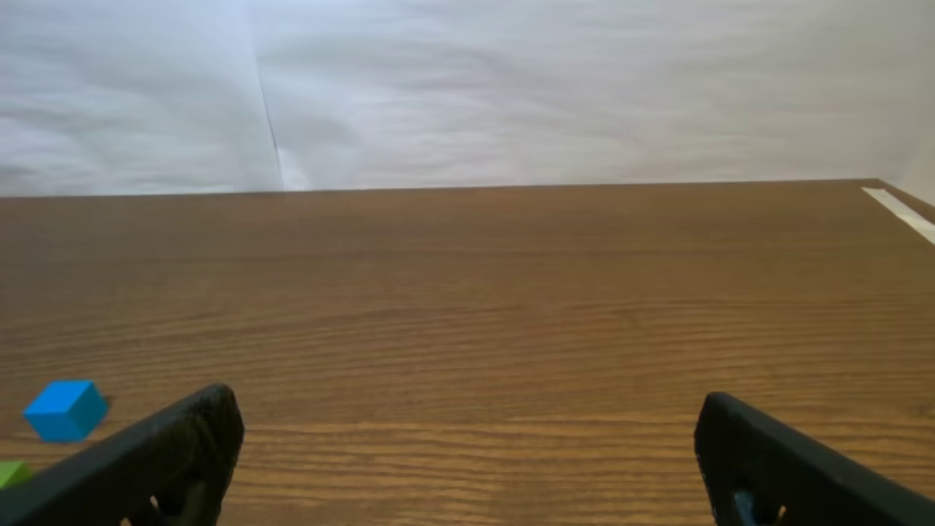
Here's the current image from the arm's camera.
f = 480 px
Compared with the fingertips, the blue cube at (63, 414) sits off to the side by 25 cm left.
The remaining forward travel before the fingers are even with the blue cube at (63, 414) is 14 cm.
